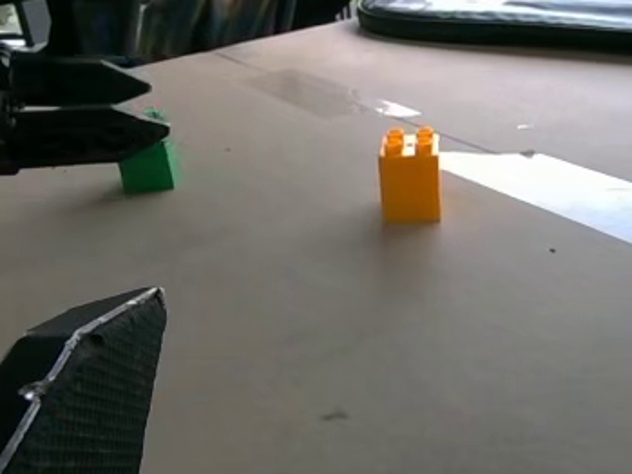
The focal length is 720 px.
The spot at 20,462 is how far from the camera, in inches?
2.5 inches
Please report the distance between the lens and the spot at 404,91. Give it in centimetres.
58.5 centimetres
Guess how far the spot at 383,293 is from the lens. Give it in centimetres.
31.8 centimetres
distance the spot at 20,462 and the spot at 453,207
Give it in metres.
0.339 metres
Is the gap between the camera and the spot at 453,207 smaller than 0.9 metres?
yes
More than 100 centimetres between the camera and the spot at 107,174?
no
